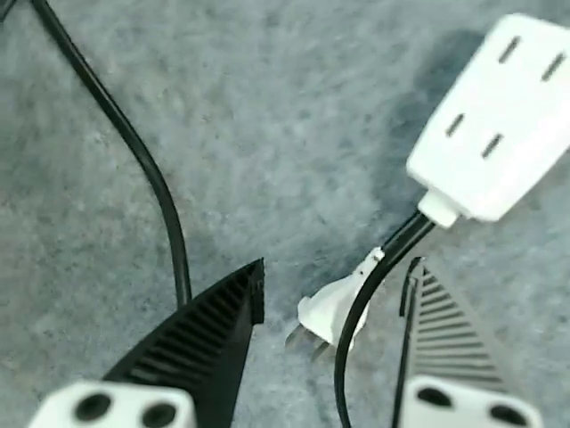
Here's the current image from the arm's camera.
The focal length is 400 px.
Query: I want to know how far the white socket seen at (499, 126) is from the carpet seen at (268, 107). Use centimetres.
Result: 6.9
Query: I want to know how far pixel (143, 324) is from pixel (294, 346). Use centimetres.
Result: 6.5
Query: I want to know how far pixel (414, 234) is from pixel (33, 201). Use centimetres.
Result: 14.7
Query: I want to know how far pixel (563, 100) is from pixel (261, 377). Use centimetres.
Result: 14.5
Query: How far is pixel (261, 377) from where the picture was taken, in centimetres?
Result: 17.3
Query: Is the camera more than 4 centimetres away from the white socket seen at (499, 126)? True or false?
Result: True.
